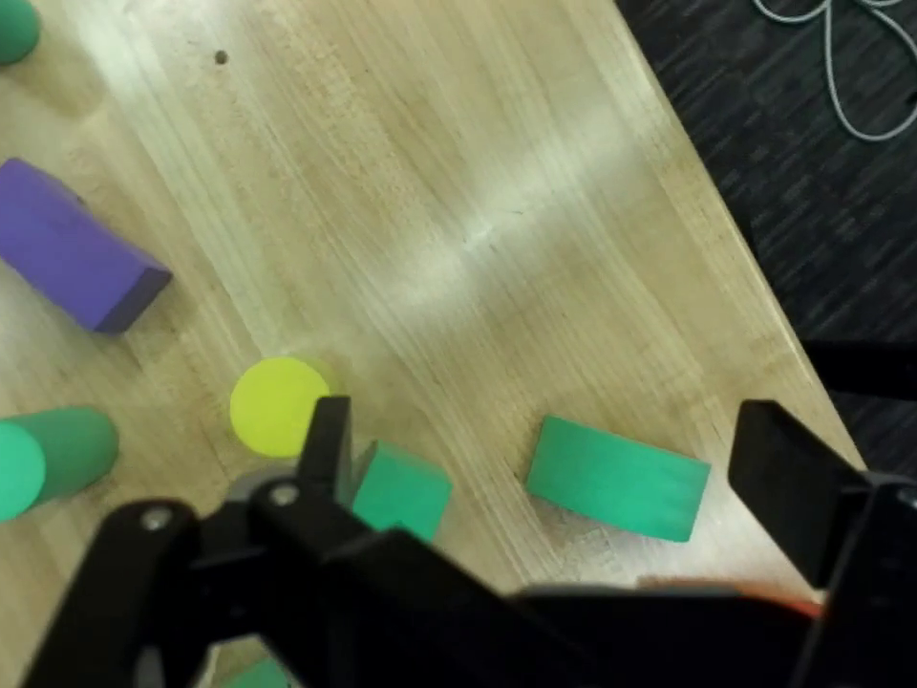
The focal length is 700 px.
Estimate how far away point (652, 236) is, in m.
0.342
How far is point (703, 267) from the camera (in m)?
0.343
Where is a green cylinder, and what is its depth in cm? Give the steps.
Pixel: (20, 460)
Endpoints: (14, 417), (42, 501)
Span in the image = √((42 − 14)² + (501 − 417)²) = 89 px
Physical span ≈ 3.4 cm
Depth = focal length × physical span ÷ span in the image = 700 × 3.4 ÷ 89 = 26.7 cm
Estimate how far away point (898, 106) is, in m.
1.441
